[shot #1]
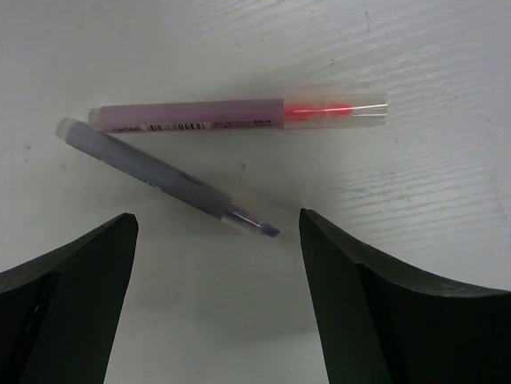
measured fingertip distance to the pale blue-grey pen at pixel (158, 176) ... 3.1 centimeters
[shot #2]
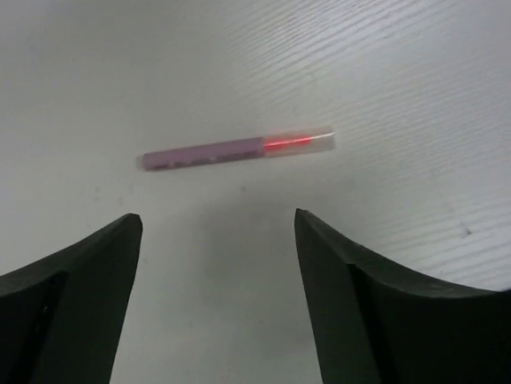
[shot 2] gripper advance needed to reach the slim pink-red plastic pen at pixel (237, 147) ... 5.9 centimeters
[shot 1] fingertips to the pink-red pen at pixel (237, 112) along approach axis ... 2.7 centimeters
